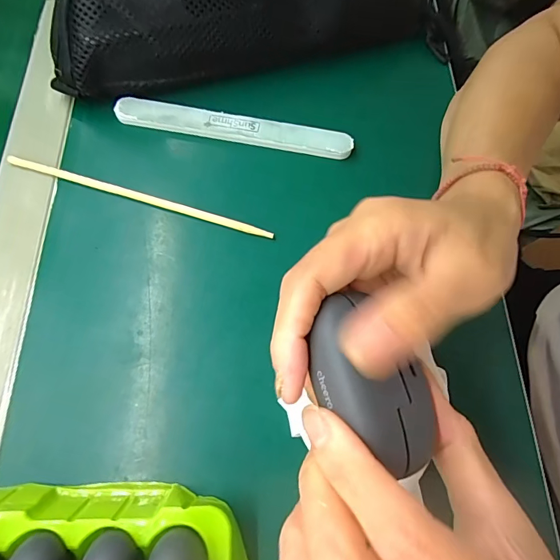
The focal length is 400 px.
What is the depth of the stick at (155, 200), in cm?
27.0
